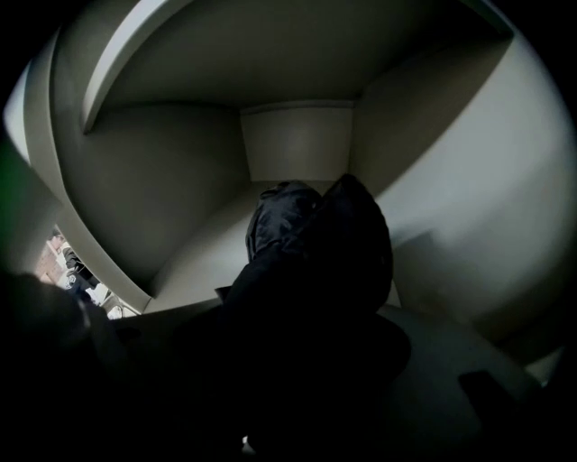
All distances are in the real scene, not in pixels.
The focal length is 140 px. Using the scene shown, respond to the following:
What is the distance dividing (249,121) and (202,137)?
0.557 feet

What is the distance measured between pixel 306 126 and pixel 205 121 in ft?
0.744

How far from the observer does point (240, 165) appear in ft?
1.089

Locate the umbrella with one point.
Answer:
[281, 217]

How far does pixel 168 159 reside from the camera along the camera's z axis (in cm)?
13.9

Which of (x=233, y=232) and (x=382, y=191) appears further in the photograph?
(x=233, y=232)

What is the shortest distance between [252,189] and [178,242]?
21.7cm

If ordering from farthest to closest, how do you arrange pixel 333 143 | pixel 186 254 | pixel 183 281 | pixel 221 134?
pixel 333 143 → pixel 221 134 → pixel 186 254 → pixel 183 281

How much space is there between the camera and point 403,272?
4.01 inches

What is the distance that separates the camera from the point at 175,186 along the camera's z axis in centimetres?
16.0

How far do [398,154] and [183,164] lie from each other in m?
0.281

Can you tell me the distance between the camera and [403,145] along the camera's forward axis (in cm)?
9.5

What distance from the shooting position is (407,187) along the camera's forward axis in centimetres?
10.0

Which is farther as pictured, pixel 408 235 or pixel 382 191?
pixel 382 191

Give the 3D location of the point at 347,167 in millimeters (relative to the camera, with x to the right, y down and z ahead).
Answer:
(160, -163, 324)

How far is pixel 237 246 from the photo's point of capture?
0.566 feet

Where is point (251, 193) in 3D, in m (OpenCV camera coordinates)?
(-0.087, -0.086, 0.317)

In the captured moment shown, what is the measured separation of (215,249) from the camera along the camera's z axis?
0.170 meters
